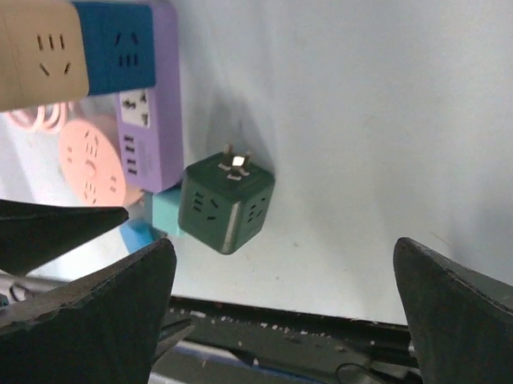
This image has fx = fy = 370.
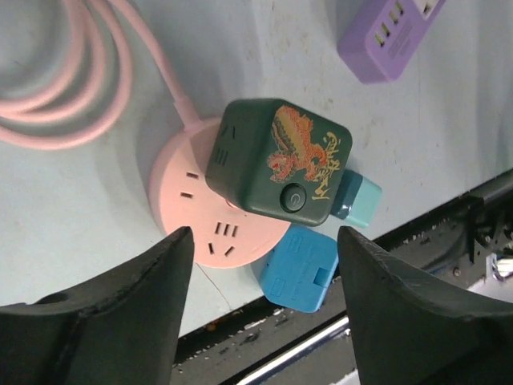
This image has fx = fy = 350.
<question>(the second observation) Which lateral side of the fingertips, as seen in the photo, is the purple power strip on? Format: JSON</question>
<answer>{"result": "right"}</answer>
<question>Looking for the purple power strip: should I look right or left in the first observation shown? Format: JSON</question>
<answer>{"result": "left"}</answer>
